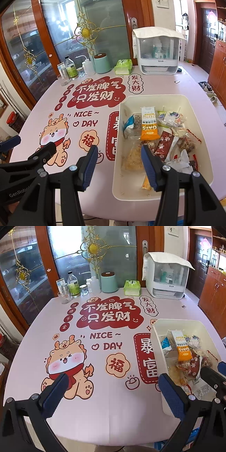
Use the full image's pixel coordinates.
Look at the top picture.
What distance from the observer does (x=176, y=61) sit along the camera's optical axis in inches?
19.46

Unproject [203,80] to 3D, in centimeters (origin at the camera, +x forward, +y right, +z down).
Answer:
(160.7, 194.7, -74.8)

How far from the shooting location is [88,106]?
0.511 metres

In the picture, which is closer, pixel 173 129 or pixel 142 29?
pixel 173 129

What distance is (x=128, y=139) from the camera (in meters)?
0.336

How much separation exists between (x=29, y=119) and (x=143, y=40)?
2.835 feet

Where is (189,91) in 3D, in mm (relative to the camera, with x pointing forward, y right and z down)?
(451, 402, -124)

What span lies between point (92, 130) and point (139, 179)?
24.7 cm

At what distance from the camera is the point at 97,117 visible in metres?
0.447

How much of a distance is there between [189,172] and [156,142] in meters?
0.126

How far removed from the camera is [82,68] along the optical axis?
2.457 feet

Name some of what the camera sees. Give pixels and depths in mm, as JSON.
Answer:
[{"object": "oat bar", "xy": [149, 125], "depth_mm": 282}, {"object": "blue packet", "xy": [129, 124], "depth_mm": 316}, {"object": "dark red packet", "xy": [164, 144], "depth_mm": 251}]

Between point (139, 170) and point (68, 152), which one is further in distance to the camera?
point (68, 152)

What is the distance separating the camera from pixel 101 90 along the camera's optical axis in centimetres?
58.3

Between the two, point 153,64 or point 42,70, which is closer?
point 153,64

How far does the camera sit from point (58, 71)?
2.705 ft

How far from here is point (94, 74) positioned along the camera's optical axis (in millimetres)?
754

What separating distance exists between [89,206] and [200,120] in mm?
503
